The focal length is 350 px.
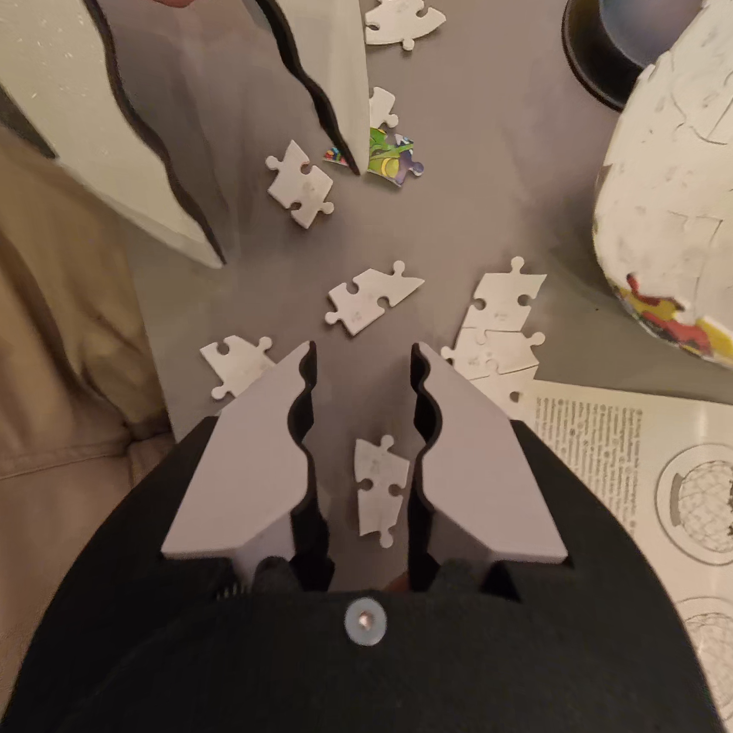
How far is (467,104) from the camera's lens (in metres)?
0.179

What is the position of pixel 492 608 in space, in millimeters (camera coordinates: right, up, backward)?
(18, -35, -50)

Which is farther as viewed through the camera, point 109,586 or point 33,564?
point 33,564

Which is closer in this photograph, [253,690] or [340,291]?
[253,690]

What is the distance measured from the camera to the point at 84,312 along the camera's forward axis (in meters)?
0.193

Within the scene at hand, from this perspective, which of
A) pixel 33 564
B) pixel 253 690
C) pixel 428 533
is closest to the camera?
pixel 253 690

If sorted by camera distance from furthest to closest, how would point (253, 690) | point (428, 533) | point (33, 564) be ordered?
point (33, 564), point (428, 533), point (253, 690)

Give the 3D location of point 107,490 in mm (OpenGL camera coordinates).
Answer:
(-136, -66, -181)

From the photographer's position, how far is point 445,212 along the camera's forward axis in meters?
0.172

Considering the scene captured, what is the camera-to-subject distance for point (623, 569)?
0.059 m

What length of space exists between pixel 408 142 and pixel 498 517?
172 mm

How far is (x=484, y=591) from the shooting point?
6.5cm

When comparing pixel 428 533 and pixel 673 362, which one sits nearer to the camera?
pixel 428 533

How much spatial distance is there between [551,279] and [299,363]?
0.128 meters

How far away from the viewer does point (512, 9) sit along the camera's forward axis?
0.611 feet

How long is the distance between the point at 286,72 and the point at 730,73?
0.188 meters

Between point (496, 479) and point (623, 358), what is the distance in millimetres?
129

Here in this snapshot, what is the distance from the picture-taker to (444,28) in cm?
18.4

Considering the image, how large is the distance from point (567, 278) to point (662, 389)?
66mm

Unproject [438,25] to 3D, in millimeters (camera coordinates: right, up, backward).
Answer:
(35, 168, -181)

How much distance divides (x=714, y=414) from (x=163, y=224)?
0.239 metres

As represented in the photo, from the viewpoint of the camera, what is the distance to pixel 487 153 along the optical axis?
176mm

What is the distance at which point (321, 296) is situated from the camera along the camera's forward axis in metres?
0.166
